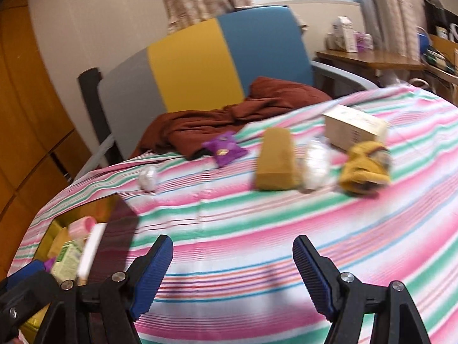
**Question:** Express the location of the purple sachet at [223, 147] relative to the camera as a 3D vector in millimeters, with the axes being x right, y down, z forward.
**Answer:** (-14, -60, 318)

**Question:** Please provide the camera-relative position of the pink roller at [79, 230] as an (x, y, z) triple in millimeters, using the convention x right, y down, z forward.
**Answer:** (-276, 84, 263)

**Question:** Output the position of the yellow sponge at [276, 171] relative to the camera: x, y, z in millimeters, axes x right, y down, z forward.
**Answer:** (51, -13, 220)

